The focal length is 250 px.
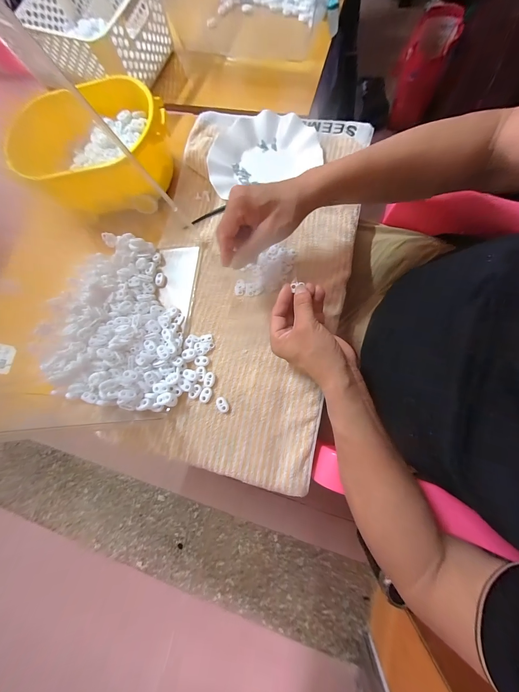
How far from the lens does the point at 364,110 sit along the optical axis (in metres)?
1.095

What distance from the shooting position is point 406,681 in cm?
49.1

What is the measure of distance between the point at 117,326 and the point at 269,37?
0.646 m

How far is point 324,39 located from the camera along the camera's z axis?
479mm

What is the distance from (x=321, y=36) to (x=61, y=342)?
72.4 cm

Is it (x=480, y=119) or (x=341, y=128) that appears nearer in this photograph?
(x=480, y=119)

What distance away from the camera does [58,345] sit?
0.337m

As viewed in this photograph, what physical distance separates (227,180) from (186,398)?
1.209 ft

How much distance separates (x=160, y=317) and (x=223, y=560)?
2.647 feet

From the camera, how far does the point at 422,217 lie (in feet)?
1.461

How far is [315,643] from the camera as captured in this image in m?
0.702

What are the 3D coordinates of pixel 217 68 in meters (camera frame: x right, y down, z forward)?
(-0.085, -0.557, 0.502)

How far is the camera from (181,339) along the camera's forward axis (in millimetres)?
375

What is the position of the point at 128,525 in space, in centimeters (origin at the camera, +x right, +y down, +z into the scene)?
(-43.5, 59.8, 83.2)

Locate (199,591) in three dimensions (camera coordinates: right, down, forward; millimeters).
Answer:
(-180, 743, 755)

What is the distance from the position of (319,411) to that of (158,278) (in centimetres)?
32.4

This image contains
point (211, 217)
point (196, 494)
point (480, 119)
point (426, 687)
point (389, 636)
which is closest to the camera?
point (480, 119)

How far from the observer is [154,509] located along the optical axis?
0.828 metres

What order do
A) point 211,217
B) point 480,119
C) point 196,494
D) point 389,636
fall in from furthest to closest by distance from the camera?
1. point 196,494
2. point 389,636
3. point 211,217
4. point 480,119

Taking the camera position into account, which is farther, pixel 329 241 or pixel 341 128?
pixel 341 128

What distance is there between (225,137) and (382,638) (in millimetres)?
1107

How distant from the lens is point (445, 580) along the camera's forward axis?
228mm

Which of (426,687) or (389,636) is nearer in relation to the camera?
(426,687)
